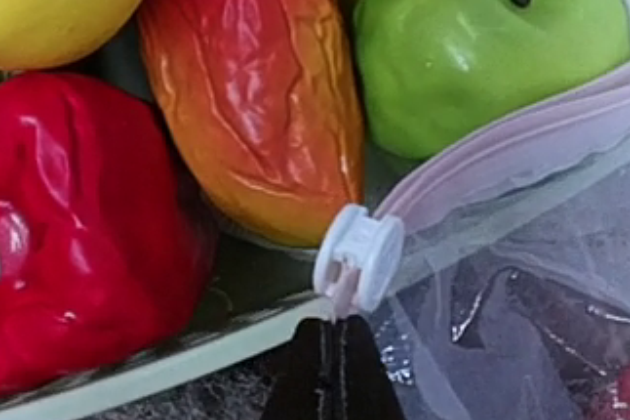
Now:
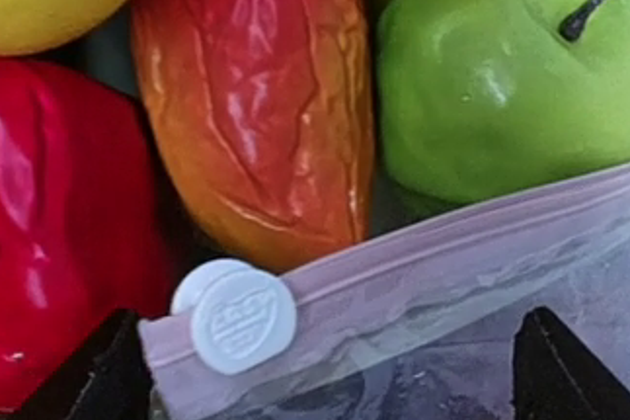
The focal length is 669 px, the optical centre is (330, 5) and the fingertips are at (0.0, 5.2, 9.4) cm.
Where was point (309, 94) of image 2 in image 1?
[294, 76]
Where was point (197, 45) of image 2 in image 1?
[197, 47]
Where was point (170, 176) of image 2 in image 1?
[187, 164]
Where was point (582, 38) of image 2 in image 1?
[531, 2]
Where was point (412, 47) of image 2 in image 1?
[381, 29]
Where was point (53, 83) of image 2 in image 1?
[79, 87]
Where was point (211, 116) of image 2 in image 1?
[214, 104]
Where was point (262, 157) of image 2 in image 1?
[260, 134]
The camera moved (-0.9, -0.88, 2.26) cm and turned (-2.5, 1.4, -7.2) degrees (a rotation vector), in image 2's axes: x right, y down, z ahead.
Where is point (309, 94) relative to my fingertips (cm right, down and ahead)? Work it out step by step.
Same point in image 1: (294, 76)
Lens distortion: small
Corrected for the turn = (294, 76) rotated by (2.5, -1.4, 7.2) degrees = (271, 41)
Parallax in y = 41 − 94 = -53 px
Pixels from centre = 41 − 5 = 36 px
Depth = (focal length × move down − pixels from centre × move ahead) / parallax = (669 × (-0.88) − 36 × 2.26) / (-53) = (-588.72 − 81.36) / (-53) = -670.08 / (-53) = 12.6 cm
Right of the camera = (x − centre x) × depth / focal length = (309 − 330) × 12.6 / 669 = -0.4 cm
Down from the camera = (y − centre y) × depth / focal length = (94 − 5) × 12.6 / 669 = 1.7 cm
Offset = (right, down, depth) − fingertips = (-0.4, 1.7, 12.6) − (0.0, 5.2, 9.4) = (-0.4, -3.5, 3.2) cm
Is that point where the fingertips would close? no
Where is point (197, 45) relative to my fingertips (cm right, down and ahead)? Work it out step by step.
Same point in image 1: (197, 47)
Lens distortion: small
Corrected for the turn = (197, 47) rotated by (2.5, -1.4, 7.2) degrees = (178, 0)
Parallax in y = 0 − 45 = -45 px
Pixels from centre = 0 − 5 = -5 px
Depth = (focal length × move down − pixels from centre × move ahead) / parallax = (669 × (-0.88) − (-5) × 2.26) / (-45) = (-588.72 − (-11.3)) / (-45) = -577.42 / (-45) = 12.8 cm
Right of the camera = (x − centre x) × depth / focal length = (197 − 330) × 12.8 / 669 = -2.5 cm
Down from the camera = (y − centre y) × depth / focal length = (45 − 5) × 12.8 / 669 = 0.8 cm
Offset = (right, down, depth) − fingertips = (-2.5, 0.8, 12.8) − (0.0, 5.2, 9.4) = (-2.5, -4.4, 3.4) cm
Is that point where the fingertips would close? no
